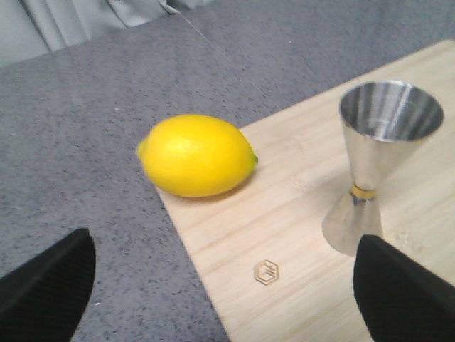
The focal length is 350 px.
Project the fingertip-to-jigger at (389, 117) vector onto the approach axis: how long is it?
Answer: About 3.4 inches
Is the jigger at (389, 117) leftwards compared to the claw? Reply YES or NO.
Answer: NO
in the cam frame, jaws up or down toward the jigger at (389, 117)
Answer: Up
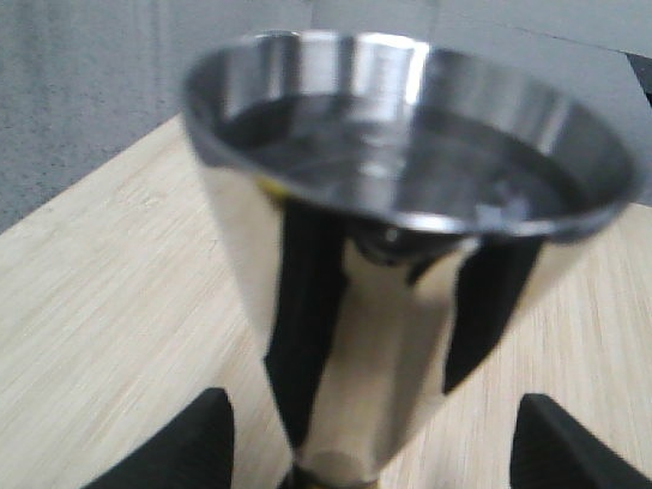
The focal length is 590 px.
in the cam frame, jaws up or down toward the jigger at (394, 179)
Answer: Up
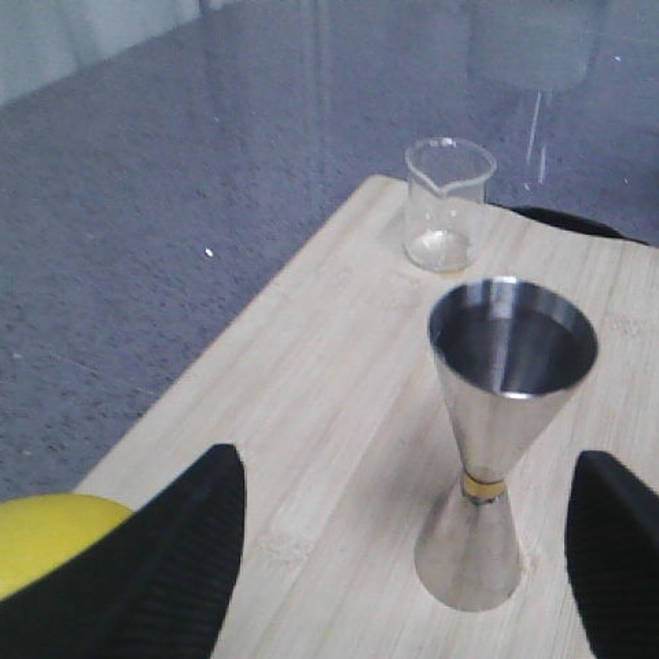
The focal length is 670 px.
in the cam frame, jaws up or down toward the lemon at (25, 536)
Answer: Down
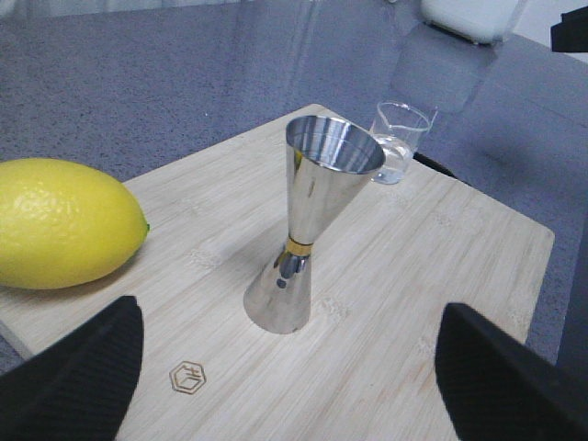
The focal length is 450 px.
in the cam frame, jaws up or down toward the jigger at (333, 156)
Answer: Up
